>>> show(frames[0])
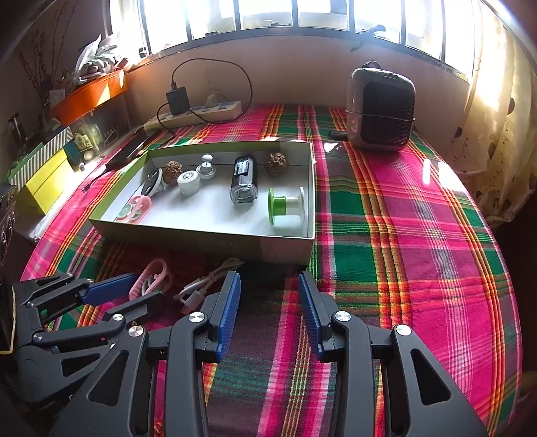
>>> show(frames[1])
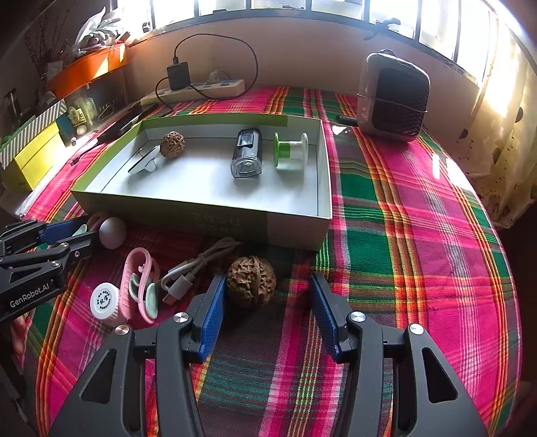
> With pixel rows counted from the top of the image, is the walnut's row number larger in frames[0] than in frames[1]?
No.
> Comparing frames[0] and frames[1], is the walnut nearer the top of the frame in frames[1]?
No.
